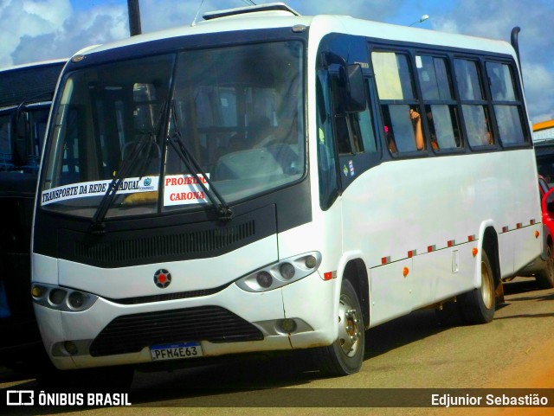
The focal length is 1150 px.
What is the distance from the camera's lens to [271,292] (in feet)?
29.7

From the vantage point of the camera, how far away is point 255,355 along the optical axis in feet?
31.2

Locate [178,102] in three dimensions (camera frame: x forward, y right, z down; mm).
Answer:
(9695, -830, -892)

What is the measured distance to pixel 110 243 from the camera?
30.8 ft

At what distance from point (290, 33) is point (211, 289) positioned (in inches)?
93.8

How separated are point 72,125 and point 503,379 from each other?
14.2ft

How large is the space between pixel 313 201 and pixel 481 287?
17.3 ft

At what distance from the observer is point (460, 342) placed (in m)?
12.0

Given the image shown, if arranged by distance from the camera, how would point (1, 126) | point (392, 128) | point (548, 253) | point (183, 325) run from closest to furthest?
point (183, 325) < point (392, 128) < point (1, 126) < point (548, 253)

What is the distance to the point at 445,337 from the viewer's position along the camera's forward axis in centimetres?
1268

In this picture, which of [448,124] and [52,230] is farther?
[448,124]

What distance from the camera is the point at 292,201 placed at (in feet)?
30.1

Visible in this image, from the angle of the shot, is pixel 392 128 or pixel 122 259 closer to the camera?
pixel 122 259

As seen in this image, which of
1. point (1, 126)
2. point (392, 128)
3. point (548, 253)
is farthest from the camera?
point (548, 253)

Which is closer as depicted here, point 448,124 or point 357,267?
point 357,267

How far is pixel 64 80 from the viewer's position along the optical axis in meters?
10.5

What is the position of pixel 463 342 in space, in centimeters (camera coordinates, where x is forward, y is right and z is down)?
(1196, 194, 141)

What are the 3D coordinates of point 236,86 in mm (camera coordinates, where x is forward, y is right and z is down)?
(9695, -340, -1031)

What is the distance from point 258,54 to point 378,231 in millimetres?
2132

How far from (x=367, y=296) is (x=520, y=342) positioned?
1.97 metres

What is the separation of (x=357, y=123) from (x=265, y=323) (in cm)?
249

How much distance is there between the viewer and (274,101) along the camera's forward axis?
31.7ft

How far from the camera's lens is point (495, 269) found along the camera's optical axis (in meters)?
14.5
